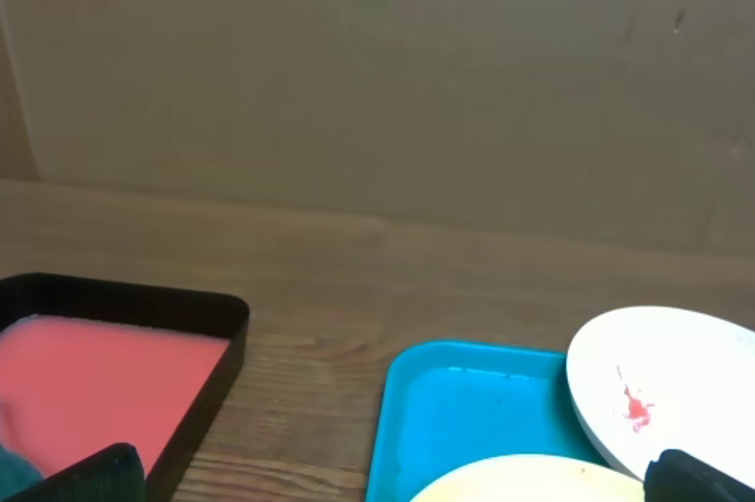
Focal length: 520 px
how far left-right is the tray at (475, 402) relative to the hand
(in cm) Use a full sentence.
I need to move sideways to line up with the tray at (475, 402), and the move is 5.4 cm right.
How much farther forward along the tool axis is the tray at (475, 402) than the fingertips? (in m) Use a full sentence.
Looking down the gripper's axis, the fingertips are behind the tray at (475, 402) by 0.211 m.
